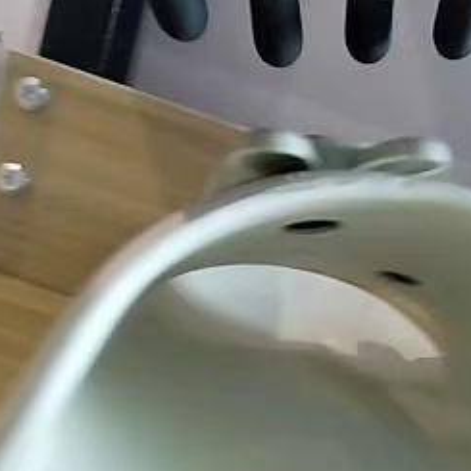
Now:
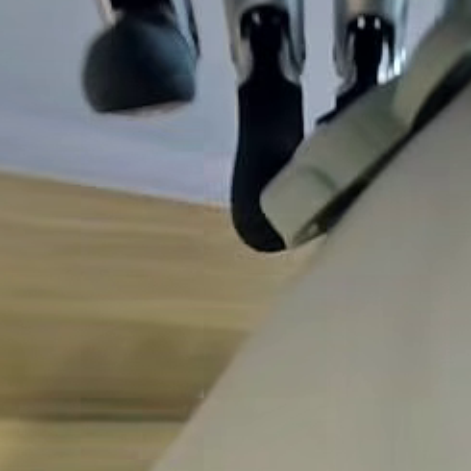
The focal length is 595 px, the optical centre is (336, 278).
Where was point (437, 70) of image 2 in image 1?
moved
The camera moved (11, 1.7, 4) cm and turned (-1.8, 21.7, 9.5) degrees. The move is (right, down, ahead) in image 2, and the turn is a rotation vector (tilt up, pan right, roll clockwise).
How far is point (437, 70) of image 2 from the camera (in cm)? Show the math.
In image 1: it moved, so can't triangulate
Depth by eye ≈ 8.8 cm
